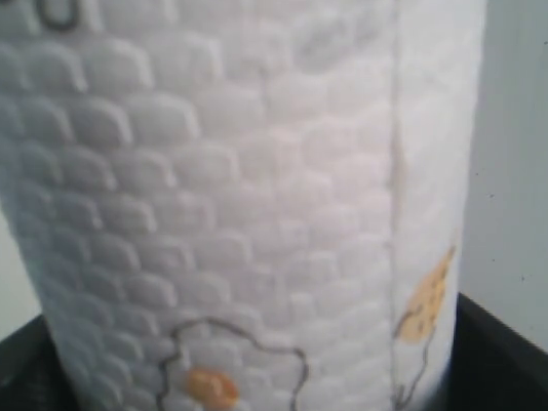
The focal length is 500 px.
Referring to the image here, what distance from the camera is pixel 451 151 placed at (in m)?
0.069

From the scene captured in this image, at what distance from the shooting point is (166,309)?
0.066 metres

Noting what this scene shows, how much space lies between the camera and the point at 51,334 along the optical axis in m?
0.083

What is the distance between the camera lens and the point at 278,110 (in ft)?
0.181

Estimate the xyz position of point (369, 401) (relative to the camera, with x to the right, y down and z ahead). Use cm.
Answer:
(1.5, 3.0, 8.0)

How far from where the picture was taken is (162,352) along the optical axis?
70 millimetres

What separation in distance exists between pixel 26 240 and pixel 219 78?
3.8 cm

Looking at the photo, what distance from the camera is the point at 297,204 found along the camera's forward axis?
6.0 cm

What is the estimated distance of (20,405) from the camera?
80 millimetres

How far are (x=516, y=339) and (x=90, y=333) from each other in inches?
2.91

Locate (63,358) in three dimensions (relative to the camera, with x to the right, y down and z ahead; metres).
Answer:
(-0.034, 0.025, 0.084)

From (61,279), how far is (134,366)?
0.053ft

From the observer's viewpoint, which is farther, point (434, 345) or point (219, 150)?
point (434, 345)

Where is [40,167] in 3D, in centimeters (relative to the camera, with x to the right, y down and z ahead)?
(-2.8, -0.5, 6.1)

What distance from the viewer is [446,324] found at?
87 mm

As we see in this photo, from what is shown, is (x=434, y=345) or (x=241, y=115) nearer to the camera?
(x=241, y=115)

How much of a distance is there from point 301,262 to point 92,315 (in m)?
0.030

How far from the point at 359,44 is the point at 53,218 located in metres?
0.043

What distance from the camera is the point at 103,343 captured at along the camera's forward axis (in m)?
0.073
